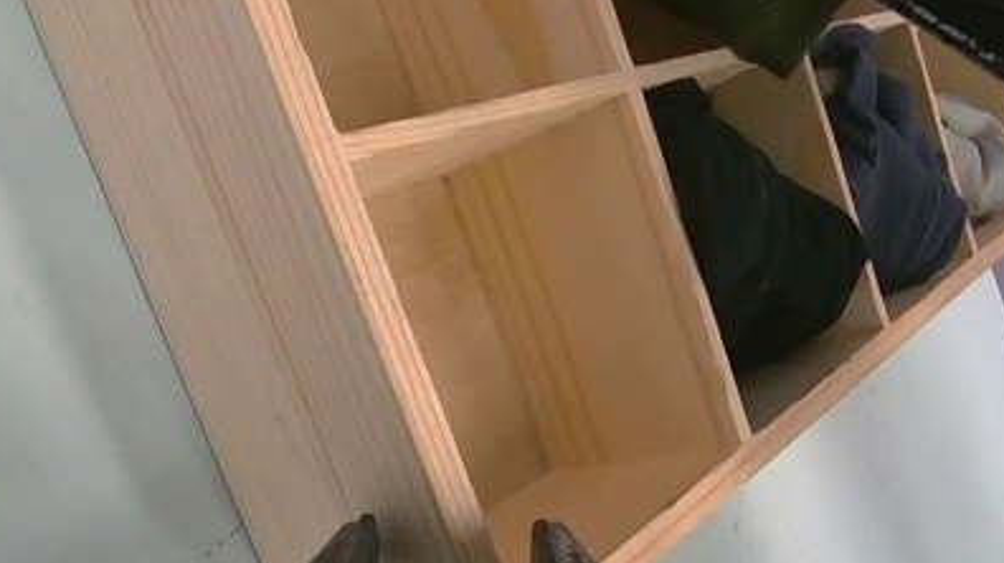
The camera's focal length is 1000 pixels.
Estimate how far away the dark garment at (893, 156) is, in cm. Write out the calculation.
Actual size ≈ 7.1 cm
Endpoints: (850, 26), (932, 274)
Size in the image = √((932 − 850)² + (274 − 26)²) = 261 px
Distance from the camera = focal length × actual size / size in the image = 1000 × 7.1 / 261 = 27.2 cm
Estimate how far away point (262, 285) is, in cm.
15.0
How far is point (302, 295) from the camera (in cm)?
14.5
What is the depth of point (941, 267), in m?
0.281
